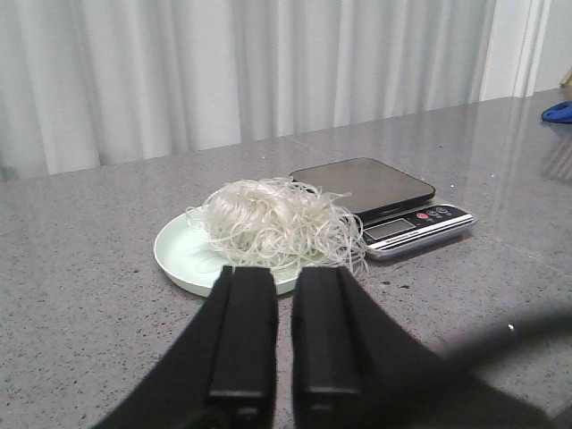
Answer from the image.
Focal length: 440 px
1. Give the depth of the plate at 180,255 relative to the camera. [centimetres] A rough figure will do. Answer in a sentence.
The plate at 180,255 sits about 45 cm away.
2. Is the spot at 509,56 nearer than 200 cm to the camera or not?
Yep
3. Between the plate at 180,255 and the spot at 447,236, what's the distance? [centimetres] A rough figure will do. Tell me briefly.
Roughly 28 cm.
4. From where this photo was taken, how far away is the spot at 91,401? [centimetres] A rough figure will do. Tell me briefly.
Around 30 cm.
